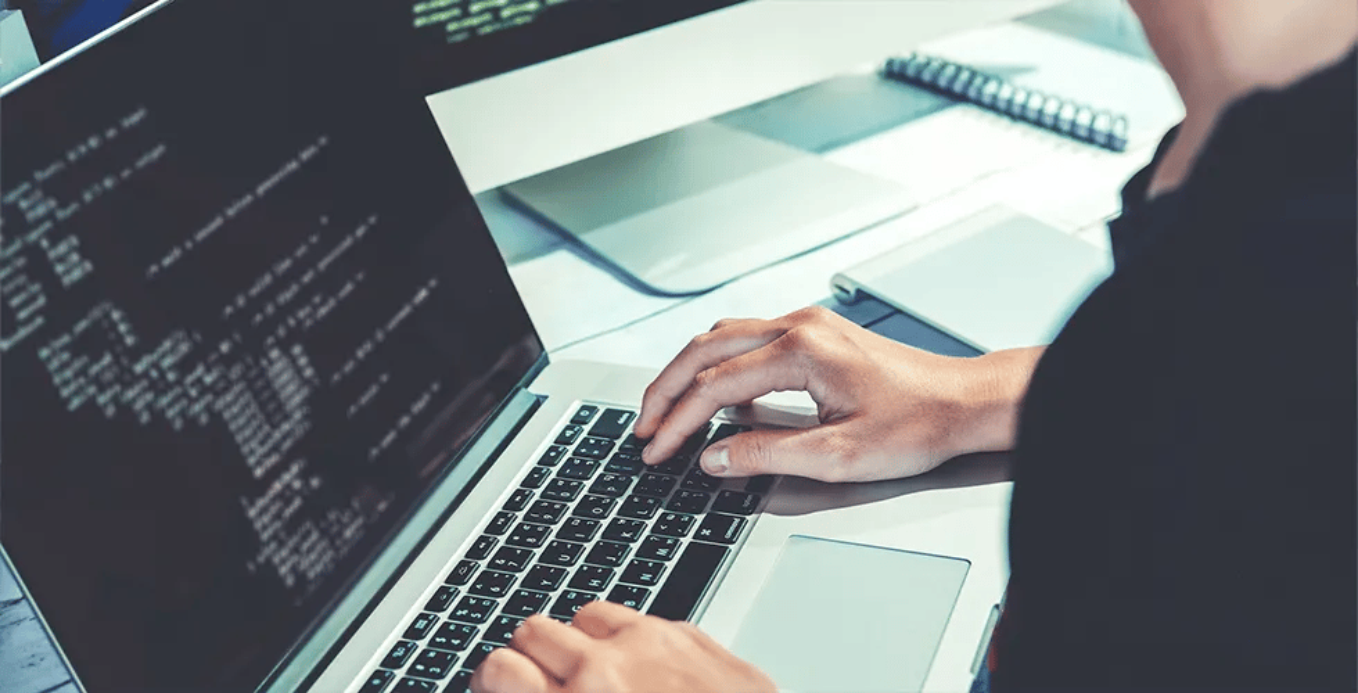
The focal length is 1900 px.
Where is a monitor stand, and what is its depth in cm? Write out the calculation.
Position in the image: (704, 204)
Endpoints: (513, 204), (912, 201)
Span in pixels = √((912 - 513)² + (204 - 201)²) = 399 px
Real span ≈ 20.8 cm
Distance = focal length × real span / span in pixels = 1900 × 20.8 / 399 = 99.0 cm
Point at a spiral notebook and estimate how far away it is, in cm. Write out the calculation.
Position in the image: (1012, 100)
Endpoints: (887, 61), (1125, 136)
Span in pixels = √((1125 - 887)² + (136 - 61)²) = 250 px
Real span ≈ 13.9 cm
Distance = focal length × real span / span in pixels = 1900 × 13.9 / 250 = 105.6 cm
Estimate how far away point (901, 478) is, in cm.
77.9
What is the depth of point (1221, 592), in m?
0.60
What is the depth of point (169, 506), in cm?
68.3
